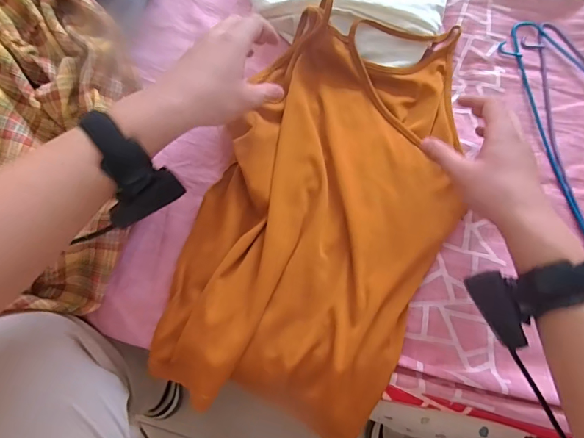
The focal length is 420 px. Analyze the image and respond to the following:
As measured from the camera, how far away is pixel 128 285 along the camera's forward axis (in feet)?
1.508

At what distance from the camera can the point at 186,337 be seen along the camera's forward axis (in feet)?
1.426

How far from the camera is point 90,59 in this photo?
43.6 cm

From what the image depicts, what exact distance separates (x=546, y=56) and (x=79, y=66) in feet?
1.938

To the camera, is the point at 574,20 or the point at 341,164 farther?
the point at 574,20

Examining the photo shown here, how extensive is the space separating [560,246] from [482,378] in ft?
0.529

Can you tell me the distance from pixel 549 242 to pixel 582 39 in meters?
0.387

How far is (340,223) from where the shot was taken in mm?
469

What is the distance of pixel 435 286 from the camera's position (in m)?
0.464

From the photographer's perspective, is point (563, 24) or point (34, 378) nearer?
point (34, 378)

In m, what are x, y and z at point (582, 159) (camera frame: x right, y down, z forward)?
(0.366, -0.075, 0.515)

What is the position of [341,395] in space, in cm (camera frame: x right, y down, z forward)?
(5.1, 17.8, 42.5)

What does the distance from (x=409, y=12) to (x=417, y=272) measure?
1.099 feet

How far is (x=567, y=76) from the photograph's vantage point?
54.9cm

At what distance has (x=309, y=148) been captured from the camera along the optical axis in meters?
0.490

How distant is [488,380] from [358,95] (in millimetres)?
357

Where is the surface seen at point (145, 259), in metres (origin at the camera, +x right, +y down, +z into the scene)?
(-0.165, 0.046, 0.472)

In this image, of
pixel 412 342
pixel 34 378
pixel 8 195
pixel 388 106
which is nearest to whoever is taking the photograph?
pixel 8 195

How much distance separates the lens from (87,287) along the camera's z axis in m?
0.454

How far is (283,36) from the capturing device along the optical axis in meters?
0.543

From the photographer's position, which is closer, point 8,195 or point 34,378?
point 8,195

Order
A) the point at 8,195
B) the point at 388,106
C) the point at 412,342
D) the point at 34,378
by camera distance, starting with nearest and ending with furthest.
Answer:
the point at 8,195
the point at 34,378
the point at 412,342
the point at 388,106

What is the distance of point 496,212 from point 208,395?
1.090 ft
